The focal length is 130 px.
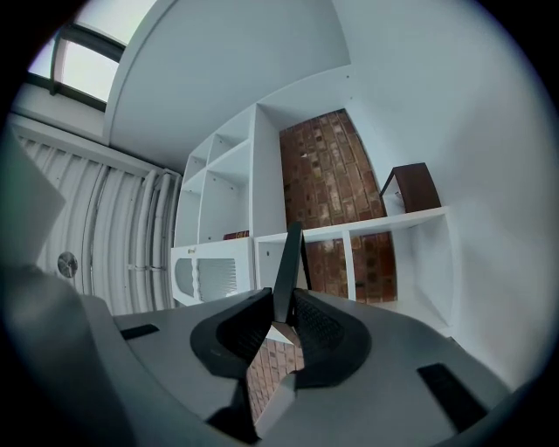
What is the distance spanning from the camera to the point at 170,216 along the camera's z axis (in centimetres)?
114.0

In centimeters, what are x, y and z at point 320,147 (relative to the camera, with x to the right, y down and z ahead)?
(21.5, -41.8, 66.7)

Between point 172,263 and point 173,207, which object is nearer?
point 172,263

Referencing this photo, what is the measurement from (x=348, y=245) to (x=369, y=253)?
323 millimetres

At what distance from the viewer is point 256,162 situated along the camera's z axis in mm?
466

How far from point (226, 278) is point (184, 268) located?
13.05 inches

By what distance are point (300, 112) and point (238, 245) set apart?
0.772m

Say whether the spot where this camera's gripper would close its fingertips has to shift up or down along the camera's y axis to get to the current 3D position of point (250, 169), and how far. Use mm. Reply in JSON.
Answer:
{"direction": "up", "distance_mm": 241}

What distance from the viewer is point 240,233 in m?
0.517

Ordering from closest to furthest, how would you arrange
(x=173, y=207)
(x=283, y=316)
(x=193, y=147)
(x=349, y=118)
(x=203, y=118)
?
(x=283, y=316) → (x=349, y=118) → (x=203, y=118) → (x=193, y=147) → (x=173, y=207)

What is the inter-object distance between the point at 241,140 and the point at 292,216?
587 millimetres

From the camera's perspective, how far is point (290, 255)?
12.4 centimetres

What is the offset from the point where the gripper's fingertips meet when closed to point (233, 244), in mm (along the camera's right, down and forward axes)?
(-143, 17, 287)

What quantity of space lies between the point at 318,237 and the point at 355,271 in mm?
306

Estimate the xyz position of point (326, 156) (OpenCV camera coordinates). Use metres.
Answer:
(0.237, -0.352, 0.643)

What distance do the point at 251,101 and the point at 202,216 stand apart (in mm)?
653

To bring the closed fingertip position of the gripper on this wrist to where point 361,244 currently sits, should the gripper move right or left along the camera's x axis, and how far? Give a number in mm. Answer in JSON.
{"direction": "right", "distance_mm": 342}

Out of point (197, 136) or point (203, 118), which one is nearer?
point (203, 118)

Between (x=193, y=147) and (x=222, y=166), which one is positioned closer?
(x=222, y=166)

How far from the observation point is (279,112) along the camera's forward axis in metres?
0.609

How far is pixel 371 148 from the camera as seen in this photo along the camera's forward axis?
0.465 meters

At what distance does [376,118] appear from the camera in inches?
16.56

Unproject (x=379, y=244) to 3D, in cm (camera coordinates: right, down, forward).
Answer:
(40.4, 8.9, 47.0)

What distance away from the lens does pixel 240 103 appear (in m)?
0.582

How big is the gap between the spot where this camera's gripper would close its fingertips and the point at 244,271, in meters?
0.284

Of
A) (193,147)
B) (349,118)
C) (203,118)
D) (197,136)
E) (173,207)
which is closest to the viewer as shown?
(349,118)

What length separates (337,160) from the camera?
0.613 meters
